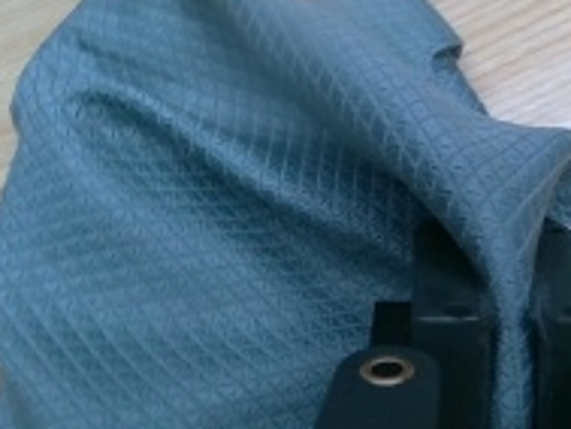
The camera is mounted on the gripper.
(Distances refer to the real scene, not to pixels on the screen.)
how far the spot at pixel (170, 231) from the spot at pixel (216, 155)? 1.5 cm
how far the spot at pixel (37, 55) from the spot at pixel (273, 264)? 7.1 cm
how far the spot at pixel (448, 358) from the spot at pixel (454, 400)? 0.5 cm
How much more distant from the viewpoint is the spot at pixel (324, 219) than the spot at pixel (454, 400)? 2.9 cm
